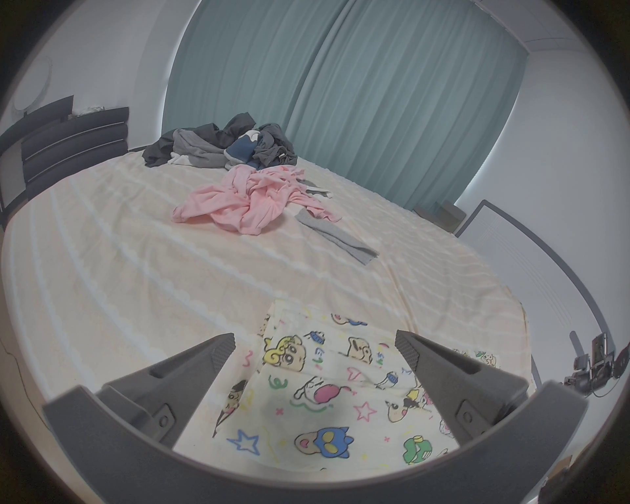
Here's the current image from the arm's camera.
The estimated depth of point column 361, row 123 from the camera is 1.145 m.
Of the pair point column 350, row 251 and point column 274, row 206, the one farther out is point column 350, row 251.
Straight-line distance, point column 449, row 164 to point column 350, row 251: 1.630 m.
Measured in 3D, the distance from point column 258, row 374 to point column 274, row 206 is 0.297 m.
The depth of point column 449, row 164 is 1.208 m.
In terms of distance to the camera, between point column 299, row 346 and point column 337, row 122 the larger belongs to point column 337, row 122.
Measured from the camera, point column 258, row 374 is 0.140 m away.
